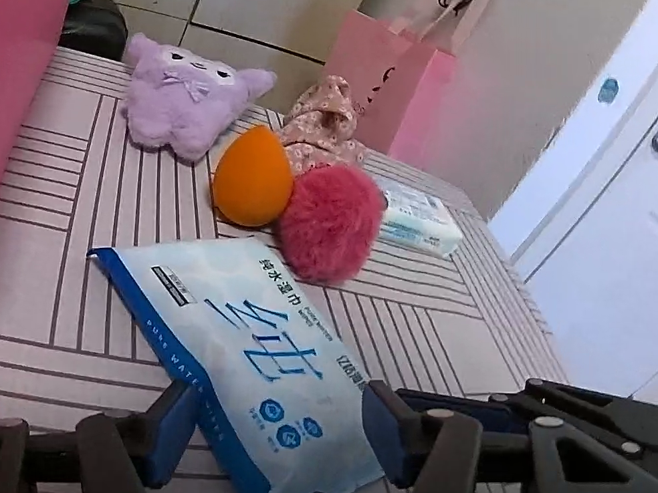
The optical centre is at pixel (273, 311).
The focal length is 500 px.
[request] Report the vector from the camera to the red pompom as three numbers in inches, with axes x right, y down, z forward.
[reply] (1.0, -0.9, 8.9)
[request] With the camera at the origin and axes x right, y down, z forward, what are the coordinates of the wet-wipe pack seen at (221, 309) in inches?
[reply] (-0.8, 0.5, 7.2)
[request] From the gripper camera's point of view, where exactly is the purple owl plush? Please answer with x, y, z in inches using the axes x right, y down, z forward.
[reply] (-2.0, -3.9, 10.4)
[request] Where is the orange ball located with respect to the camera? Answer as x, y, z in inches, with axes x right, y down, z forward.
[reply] (-0.4, -1.8, 9.3)
